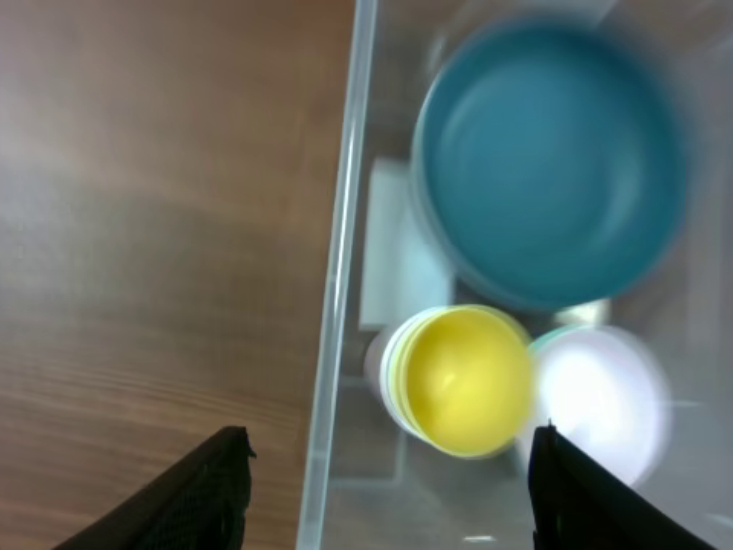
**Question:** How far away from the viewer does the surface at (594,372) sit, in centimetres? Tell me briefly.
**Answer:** Seen from the camera, the surface at (594,372) lies at a depth of 32.7 cm.

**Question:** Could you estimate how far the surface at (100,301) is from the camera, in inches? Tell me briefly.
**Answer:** In this image, the depth of the surface at (100,301) is roughly 13.1 in.

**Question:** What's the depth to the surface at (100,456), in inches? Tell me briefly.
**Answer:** Along the camera's viewing axis, the surface at (100,456) is 12.8 in out.

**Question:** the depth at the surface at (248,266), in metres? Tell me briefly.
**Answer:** The surface at (248,266) has a depth from the camera of 0.352 m.

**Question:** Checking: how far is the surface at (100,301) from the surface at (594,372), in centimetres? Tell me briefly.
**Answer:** Taking depth into account, the surface at (100,301) and the surface at (594,372) are 33.2 cm apart.

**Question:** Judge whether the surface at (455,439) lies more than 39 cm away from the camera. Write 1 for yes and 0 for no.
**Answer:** 0

